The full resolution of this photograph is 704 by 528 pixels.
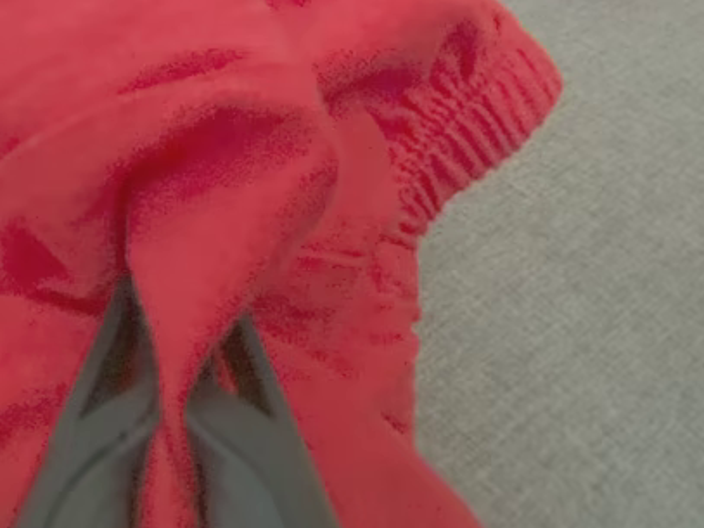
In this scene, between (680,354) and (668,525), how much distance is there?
0.05 metres

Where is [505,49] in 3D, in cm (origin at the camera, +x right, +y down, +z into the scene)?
(3.0, -4.3, 18.0)

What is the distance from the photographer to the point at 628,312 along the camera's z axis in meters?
0.23

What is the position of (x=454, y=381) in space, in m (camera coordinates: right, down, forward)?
(0.021, 0.026, 0.194)

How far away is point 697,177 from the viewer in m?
0.29

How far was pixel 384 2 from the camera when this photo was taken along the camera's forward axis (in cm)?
15.6

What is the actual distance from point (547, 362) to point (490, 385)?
18 mm

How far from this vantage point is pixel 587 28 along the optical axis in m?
0.35

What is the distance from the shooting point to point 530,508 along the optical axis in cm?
17.8

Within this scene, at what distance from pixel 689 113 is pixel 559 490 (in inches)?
7.18

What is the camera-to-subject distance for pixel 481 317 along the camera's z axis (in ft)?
0.69

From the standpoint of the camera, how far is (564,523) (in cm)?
17.8

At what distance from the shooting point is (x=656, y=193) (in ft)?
0.90

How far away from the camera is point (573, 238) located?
24.5 centimetres

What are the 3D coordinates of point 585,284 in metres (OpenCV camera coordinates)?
(0.058, 0.005, 0.232)

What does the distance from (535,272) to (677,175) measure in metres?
0.08
